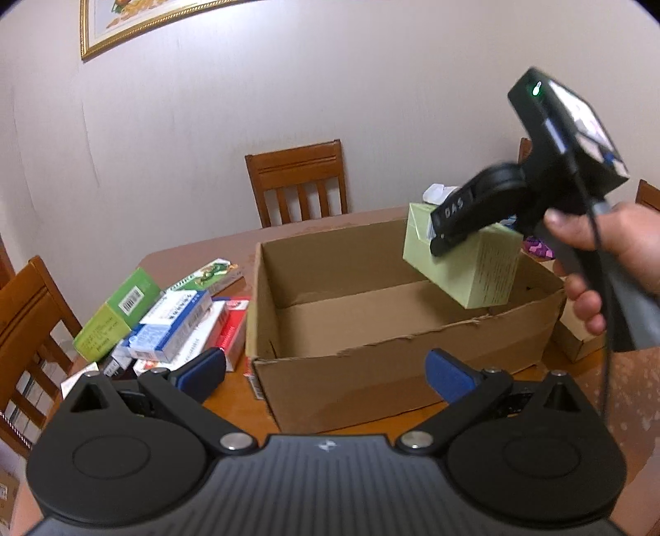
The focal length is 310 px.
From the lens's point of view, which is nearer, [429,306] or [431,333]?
[431,333]

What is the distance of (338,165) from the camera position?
1.180 meters

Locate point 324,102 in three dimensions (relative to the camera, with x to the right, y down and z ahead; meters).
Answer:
(-0.006, -0.710, 1.095)

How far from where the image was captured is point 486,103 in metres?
1.149

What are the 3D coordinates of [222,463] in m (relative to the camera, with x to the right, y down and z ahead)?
(-0.021, 0.037, 0.051)

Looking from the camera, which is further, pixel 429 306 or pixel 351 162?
pixel 351 162

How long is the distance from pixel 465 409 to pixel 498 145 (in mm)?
1604

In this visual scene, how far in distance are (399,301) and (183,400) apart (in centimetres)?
37.5

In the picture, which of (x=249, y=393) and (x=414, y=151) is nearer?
(x=249, y=393)

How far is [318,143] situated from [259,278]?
1.015 meters

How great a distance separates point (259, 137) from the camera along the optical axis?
113.1 cm

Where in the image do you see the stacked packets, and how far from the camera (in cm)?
(173, 322), 32.2 cm

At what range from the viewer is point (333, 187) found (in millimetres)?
1243

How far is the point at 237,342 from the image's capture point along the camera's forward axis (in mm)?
363

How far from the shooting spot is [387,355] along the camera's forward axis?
21.3 cm

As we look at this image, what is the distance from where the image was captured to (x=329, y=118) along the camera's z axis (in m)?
1.131

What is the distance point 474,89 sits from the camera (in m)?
1.112

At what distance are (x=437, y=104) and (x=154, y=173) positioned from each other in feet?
4.167
